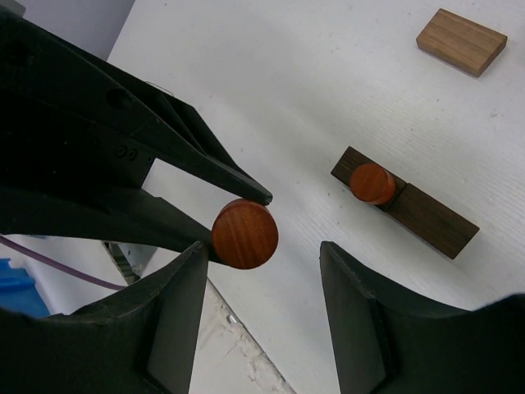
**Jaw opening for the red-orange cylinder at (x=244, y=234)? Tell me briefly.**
Something like 2.9 centimetres.

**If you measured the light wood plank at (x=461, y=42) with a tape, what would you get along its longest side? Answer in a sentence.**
I make the light wood plank at (x=461, y=42) about 5.9 centimetres.

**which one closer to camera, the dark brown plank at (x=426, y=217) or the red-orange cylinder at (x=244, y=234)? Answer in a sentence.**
It looks like the red-orange cylinder is nearer.

